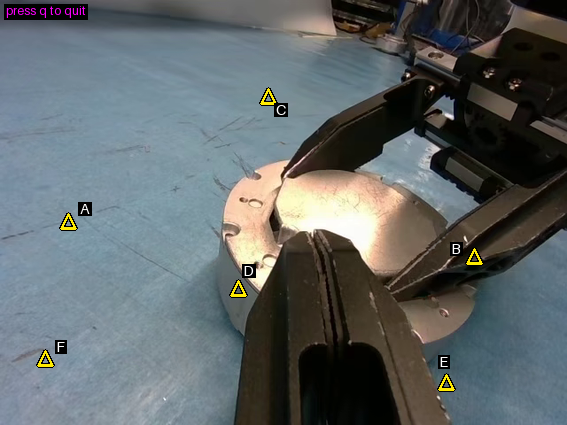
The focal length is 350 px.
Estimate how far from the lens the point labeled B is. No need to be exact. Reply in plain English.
Around 10 centimeters.

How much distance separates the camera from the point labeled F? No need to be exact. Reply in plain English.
Maybe 10 centimeters.

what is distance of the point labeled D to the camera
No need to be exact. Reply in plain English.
Maybe 11 centimeters.

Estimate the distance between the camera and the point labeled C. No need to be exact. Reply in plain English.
About 36 centimeters from the camera.

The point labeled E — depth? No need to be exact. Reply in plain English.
Around 13 centimeters.

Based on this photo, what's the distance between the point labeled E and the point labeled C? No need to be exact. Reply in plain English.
I'd say 31 centimeters.

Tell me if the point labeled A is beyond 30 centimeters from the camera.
Nope.

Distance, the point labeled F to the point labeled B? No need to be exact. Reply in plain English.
Approximately 13 centimeters.

